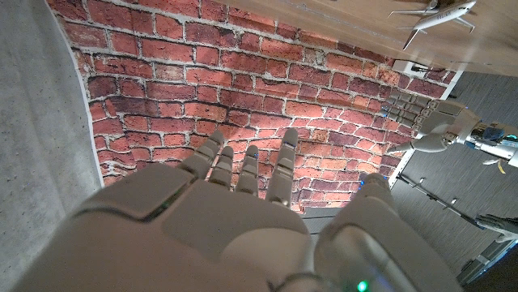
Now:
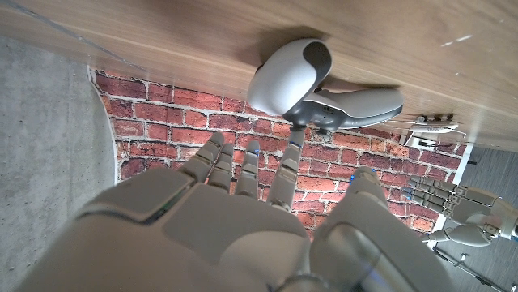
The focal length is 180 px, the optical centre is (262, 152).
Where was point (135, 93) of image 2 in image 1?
out of view
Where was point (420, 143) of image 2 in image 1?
[413, 68]
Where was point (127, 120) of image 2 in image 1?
[81, 24]
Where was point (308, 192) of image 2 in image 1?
[296, 118]
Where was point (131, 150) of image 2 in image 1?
[96, 66]
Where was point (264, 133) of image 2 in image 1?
[251, 51]
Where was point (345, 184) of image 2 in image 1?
[332, 111]
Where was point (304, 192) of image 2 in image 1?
[292, 118]
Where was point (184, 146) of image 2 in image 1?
[159, 63]
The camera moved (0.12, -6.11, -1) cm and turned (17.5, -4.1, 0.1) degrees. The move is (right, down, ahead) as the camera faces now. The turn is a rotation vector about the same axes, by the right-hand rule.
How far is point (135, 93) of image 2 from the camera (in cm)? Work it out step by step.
Match in image 1: out of view, so can't triangulate
Estimated depth ≈ 68.9 cm
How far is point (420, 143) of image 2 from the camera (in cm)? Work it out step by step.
Match in image 1: (413, 68)
Lens distortion: small, but non-square pixels can throw off triangulation
Estimated depth ≈ 87.2 cm
